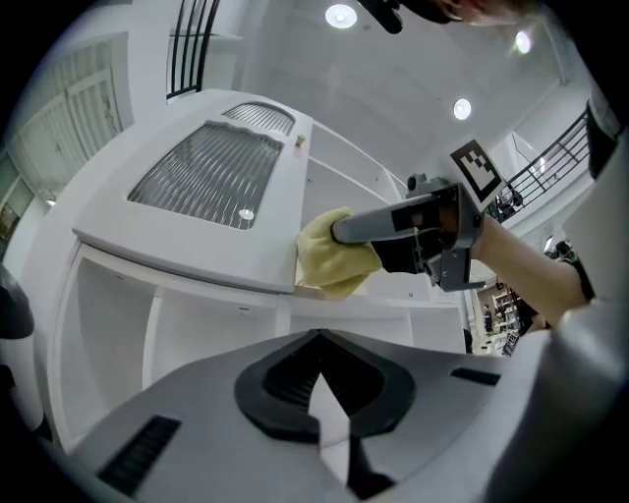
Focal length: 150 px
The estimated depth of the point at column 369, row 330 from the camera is 509 mm.
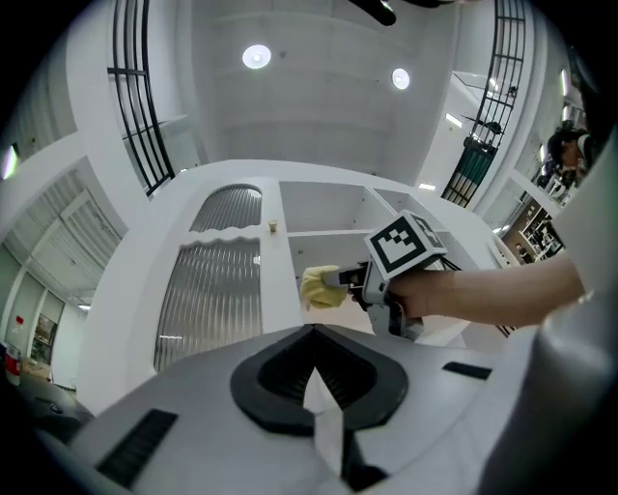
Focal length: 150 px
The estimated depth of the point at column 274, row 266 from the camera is 254 mm.
